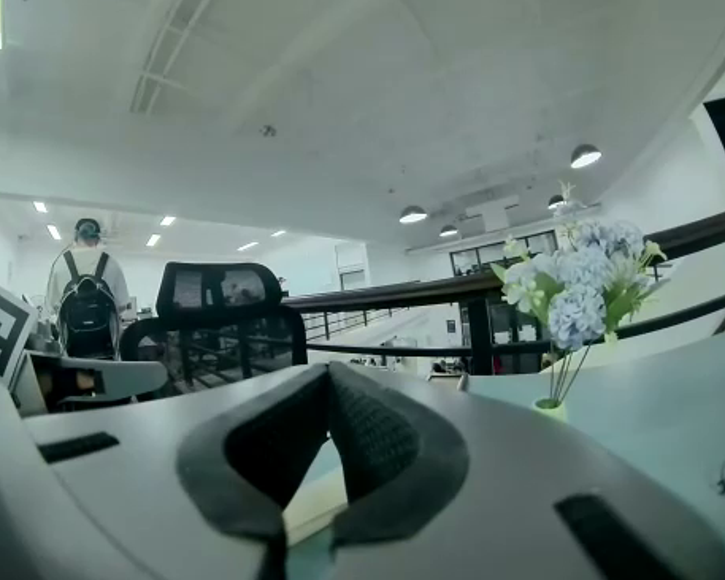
does the spot at pixel x=433, y=316 exceed 4.5 m in distance from the camera
Format: JSON
=> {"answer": true}
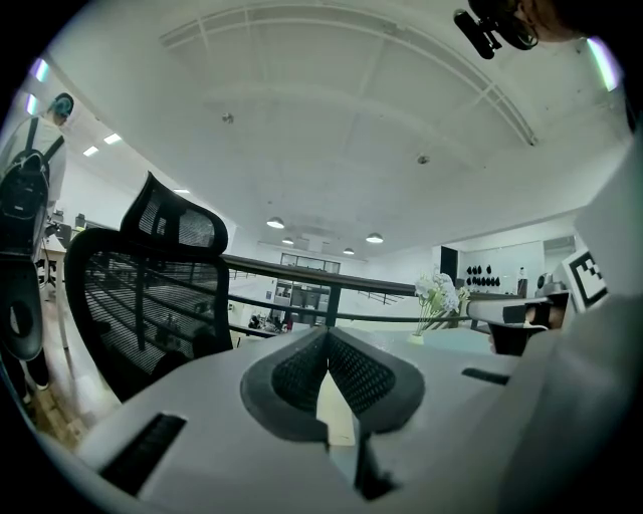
does the spot at pixel x=383, y=166 exceed 6 m in distance from the camera
Format: JSON
=> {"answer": false}
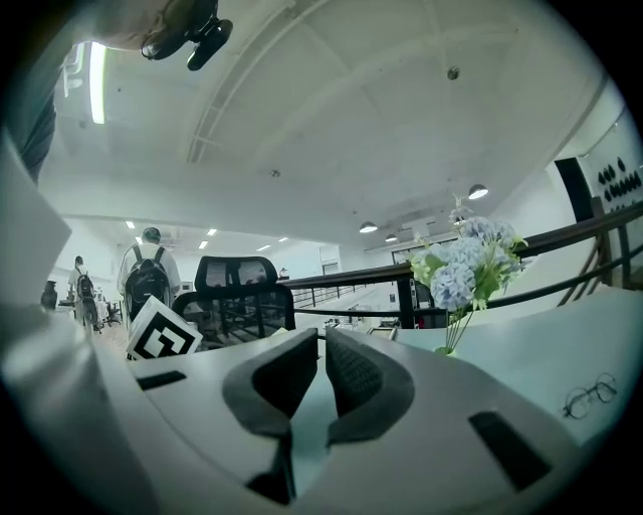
does the spot at pixel x=381, y=296 exceed 10 m in distance from the camera
Format: JSON
=> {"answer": false}
